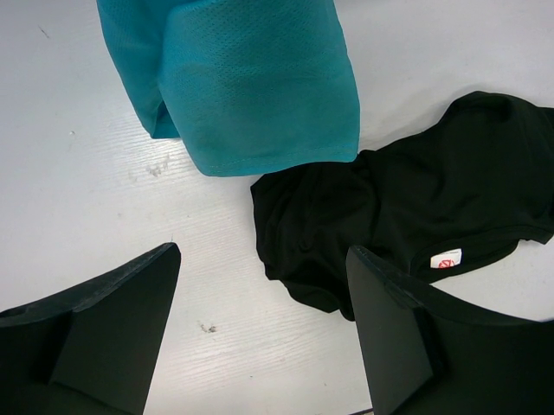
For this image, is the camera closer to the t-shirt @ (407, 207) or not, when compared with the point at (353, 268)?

No.

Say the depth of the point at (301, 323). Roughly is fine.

About 15 in.

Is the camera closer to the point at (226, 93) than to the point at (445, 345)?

No.

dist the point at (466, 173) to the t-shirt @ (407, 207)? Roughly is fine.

That's roughly 3 in.

